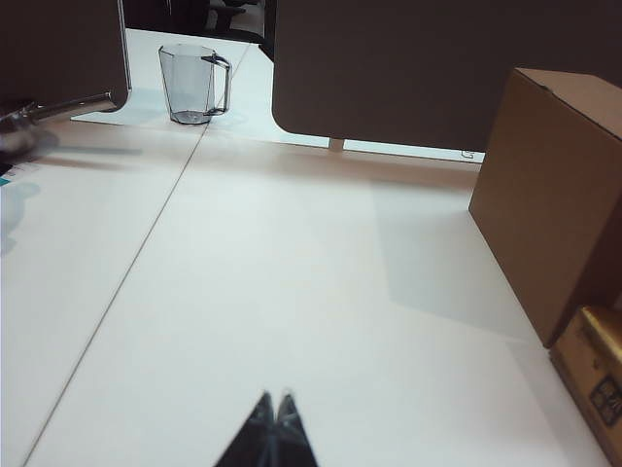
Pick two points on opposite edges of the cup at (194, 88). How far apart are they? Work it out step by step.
Actual size ≈ 11.8 cm
Edges: (194, 45), (194, 124)
Size in the image = 124 - 45 = 79 px
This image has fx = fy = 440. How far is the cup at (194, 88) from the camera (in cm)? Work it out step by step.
Depth = focal length * actual size / size in the image = 440 * 11.8 / 79 = 65.7 cm
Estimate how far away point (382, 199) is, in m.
0.558
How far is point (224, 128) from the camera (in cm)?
70.3
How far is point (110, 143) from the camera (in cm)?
60.4
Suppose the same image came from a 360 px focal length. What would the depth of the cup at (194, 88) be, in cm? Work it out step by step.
Depth = focal length * actual size / size in the image = 360 * 11.8 / 79 = 53.8 cm
